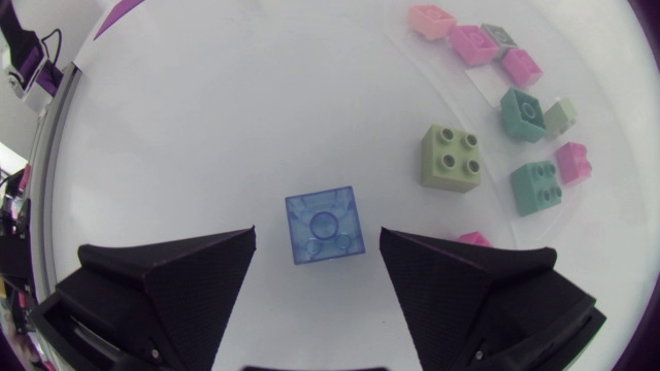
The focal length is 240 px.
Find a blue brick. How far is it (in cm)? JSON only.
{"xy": [322, 211], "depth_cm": 10.5}
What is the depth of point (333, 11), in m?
0.188
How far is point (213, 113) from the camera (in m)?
0.154
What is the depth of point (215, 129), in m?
0.150
